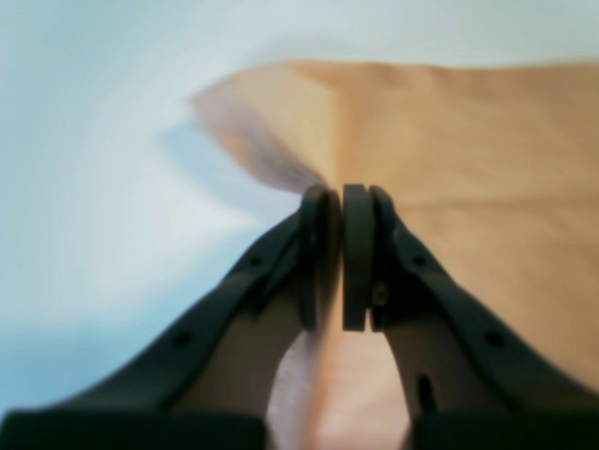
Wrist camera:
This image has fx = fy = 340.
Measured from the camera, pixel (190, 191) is 17.4cm away.
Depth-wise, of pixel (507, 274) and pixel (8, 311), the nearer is pixel (507, 274).
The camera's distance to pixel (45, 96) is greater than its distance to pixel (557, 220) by 6.5cm.
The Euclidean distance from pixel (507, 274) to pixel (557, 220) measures 3.5cm.
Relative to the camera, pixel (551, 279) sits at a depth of 13.6cm.
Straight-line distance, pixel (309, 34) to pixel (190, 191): 10.9cm.
